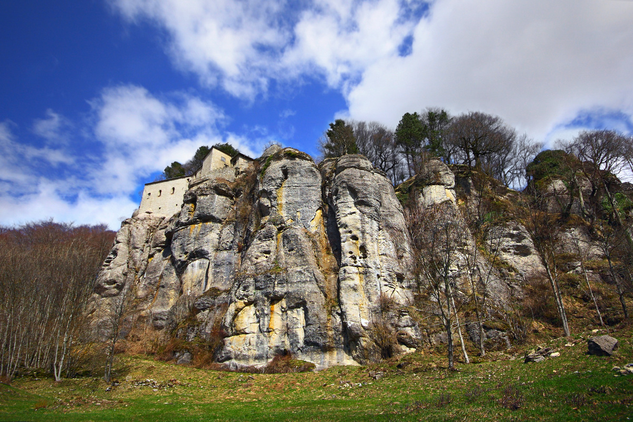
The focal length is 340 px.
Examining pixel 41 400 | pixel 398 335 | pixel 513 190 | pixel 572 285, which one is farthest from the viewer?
pixel 513 190

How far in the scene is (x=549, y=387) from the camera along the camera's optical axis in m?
10.8

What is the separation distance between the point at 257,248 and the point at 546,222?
20.5 meters

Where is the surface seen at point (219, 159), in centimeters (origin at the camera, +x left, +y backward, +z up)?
(1191, -4181, 633)

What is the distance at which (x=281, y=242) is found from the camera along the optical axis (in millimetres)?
26250

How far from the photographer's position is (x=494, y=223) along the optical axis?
97.9ft

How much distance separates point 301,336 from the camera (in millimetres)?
22344

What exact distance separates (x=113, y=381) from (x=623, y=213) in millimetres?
41479

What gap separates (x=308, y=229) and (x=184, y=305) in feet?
39.9

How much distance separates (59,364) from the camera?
74.2ft

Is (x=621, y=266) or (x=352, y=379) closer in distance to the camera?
(x=352, y=379)

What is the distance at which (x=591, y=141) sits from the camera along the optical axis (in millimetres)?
31484

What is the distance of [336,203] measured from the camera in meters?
27.5

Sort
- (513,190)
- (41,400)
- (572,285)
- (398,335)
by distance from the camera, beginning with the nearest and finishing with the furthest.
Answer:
(41,400) → (398,335) → (572,285) → (513,190)

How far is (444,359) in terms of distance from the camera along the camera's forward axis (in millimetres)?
19625

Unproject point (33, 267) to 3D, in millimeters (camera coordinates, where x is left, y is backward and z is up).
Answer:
(21889, -26281, -4386)

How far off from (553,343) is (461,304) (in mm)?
5495

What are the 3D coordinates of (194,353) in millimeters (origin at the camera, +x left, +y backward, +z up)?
(8496, -23641, -9891)

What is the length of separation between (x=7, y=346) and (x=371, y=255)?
1006 inches

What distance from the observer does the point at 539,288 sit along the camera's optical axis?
25.9 m

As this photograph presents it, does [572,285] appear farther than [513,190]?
No

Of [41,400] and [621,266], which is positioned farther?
[621,266]

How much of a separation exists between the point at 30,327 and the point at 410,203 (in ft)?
104
